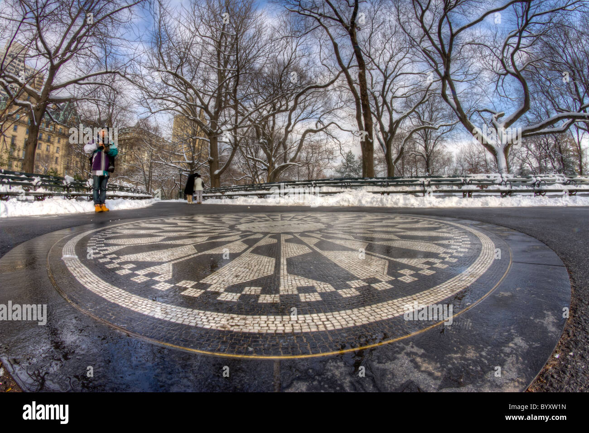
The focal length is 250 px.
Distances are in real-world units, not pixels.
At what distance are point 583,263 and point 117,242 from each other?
20.0ft

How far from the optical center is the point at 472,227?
17.4 ft

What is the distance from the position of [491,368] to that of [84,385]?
183cm

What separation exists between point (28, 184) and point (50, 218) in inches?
235

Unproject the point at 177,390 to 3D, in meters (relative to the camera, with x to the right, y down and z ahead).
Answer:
(-0.49, 0.73, 1.05)

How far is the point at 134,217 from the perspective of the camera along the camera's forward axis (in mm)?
7859

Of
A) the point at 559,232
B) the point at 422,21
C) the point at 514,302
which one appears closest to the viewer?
the point at 514,302

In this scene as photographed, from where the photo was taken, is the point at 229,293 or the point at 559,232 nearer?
the point at 229,293

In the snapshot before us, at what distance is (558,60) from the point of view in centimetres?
1909

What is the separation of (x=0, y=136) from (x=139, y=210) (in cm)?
531

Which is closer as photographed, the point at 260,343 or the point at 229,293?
the point at 260,343

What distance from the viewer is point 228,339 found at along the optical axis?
1433 mm

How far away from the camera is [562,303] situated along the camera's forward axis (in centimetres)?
185

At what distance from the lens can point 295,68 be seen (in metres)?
22.2

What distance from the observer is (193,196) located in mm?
27266

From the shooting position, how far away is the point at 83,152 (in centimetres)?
3109

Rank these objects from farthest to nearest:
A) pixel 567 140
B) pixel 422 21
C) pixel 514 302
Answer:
pixel 567 140 → pixel 422 21 → pixel 514 302

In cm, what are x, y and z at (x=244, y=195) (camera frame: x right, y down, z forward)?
(-438, -184, 2211)

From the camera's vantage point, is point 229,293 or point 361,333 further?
point 229,293

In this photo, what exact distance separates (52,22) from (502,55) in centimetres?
2694

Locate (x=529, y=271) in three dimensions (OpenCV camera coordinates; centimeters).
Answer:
(237, 56, 255)

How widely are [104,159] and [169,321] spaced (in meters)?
10.0

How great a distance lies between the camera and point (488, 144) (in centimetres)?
1941
